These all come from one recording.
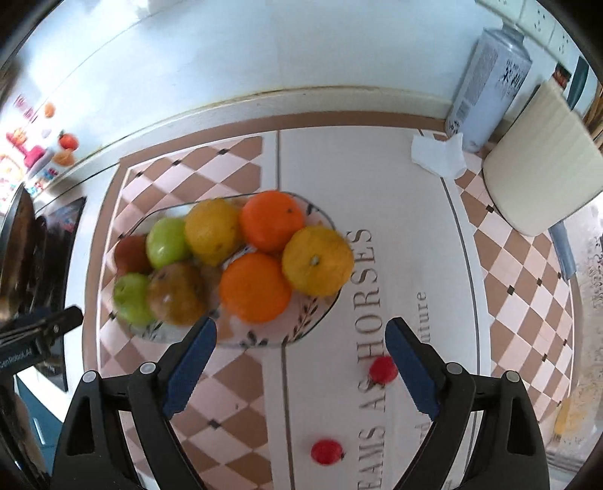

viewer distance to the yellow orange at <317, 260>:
16 cm
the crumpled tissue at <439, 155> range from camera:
26 cm
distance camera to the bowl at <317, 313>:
20 cm
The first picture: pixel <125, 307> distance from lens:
18 cm
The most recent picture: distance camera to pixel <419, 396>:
7 cm
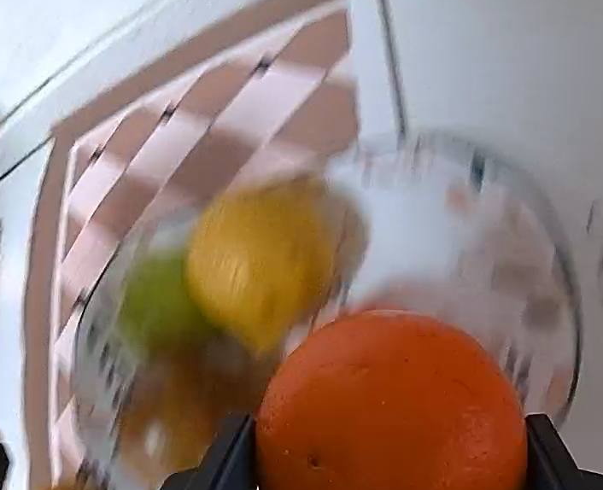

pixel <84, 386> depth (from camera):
29 cm
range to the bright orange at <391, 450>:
9 cm
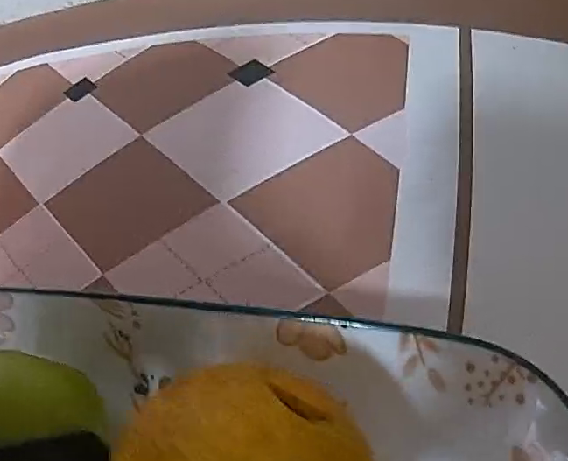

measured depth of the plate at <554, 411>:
12 cm
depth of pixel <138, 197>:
20 cm
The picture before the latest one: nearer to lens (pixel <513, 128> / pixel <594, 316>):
Pixel <594, 316>
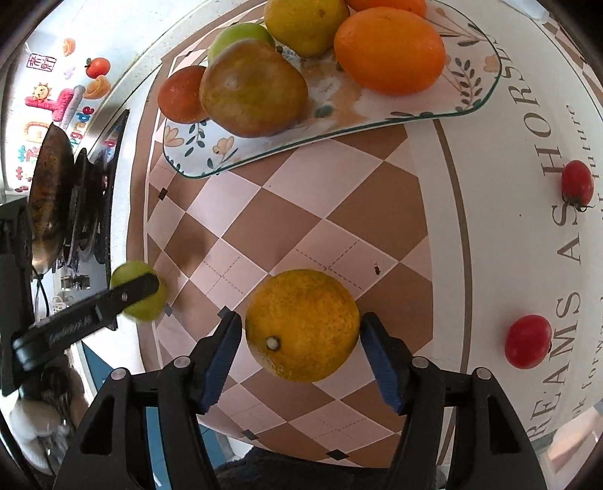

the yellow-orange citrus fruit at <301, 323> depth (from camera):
9 cm
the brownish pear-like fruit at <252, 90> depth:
9 cm
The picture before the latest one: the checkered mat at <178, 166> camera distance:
20 cm
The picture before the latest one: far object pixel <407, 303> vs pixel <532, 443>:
Pixel <407, 303>
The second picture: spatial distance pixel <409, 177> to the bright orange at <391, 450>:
15 cm
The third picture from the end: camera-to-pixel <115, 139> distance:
39 cm
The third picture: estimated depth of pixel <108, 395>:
16 cm
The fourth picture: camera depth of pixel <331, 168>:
14 cm
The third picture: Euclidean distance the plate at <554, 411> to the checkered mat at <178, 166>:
15 cm
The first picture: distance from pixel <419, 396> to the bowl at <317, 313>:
14 cm
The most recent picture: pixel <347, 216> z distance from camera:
13 cm
